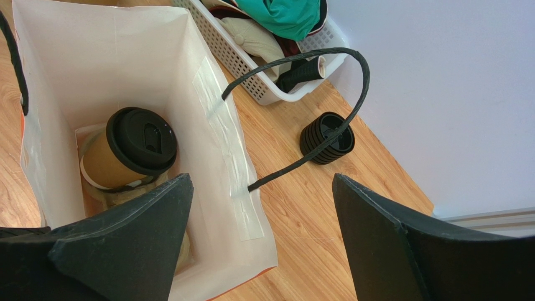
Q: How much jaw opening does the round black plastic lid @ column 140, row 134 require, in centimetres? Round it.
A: Roughly 9 cm.
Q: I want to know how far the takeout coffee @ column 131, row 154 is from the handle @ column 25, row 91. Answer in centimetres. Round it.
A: My estimate is 16 cm.
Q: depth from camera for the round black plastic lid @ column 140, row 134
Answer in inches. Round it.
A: I'd say 12 in.
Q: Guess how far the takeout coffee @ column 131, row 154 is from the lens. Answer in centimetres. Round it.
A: Roughly 30 cm.
